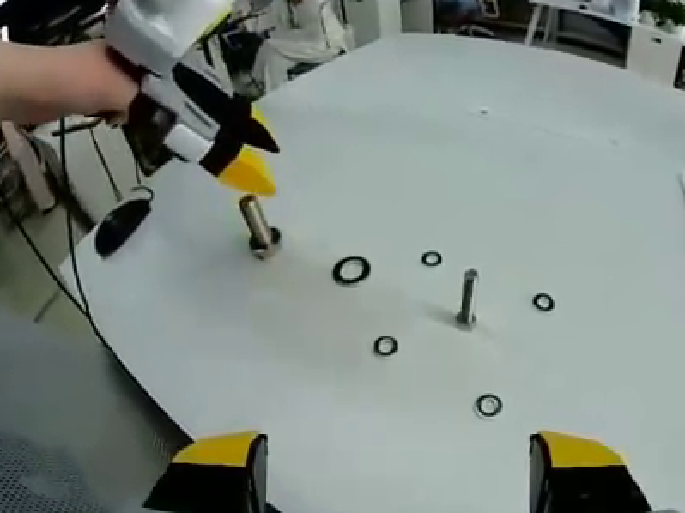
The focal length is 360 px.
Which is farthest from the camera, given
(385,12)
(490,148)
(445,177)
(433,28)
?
(433,28)

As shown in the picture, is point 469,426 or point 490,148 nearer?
point 469,426

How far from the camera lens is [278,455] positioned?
0.230 m

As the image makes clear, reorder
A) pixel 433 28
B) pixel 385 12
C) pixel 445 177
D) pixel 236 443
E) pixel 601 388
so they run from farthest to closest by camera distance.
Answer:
pixel 433 28 > pixel 385 12 > pixel 445 177 > pixel 601 388 > pixel 236 443

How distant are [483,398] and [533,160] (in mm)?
334

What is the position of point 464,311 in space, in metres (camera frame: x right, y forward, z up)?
(0.093, 0.263, -0.042)

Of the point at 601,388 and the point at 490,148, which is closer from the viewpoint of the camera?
the point at 601,388

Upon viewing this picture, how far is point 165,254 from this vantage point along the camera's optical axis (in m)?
0.424

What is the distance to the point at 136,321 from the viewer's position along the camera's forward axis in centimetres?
35.3

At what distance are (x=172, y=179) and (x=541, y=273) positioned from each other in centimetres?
57.0

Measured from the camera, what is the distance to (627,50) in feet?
5.849

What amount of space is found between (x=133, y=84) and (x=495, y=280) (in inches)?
12.79

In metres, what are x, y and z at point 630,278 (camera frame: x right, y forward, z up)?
(0.272, 0.265, -0.017)

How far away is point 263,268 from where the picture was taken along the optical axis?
36.7cm

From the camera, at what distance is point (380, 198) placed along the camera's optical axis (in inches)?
16.19

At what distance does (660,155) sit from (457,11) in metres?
4.573

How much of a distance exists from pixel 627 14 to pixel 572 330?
10.717ft

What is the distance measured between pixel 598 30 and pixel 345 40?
12.640 feet

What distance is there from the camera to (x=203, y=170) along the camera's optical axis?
0.562 meters

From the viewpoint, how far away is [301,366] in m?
0.279

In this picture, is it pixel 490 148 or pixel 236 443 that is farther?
pixel 490 148

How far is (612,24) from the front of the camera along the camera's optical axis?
3.078 metres

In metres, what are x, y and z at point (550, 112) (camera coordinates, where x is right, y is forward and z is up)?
(0.348, 0.516, 0.257)
